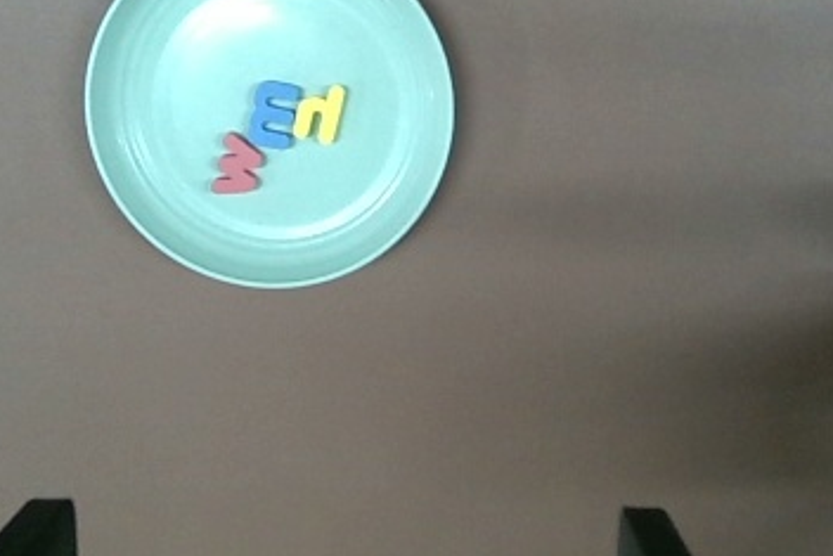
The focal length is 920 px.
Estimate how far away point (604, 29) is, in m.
0.513
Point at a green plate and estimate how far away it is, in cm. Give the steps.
Position in the image: (178, 29)
Endpoints: (86, 105), (455, 105)
Apparent size = 455 - 86 = 369 px
True size ~ 20.0 cm
Depth = focal length * true size / apparent size = 920 * 20.0 / 369 = 49.9 cm
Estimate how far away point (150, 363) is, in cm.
56.0
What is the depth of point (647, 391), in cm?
56.9
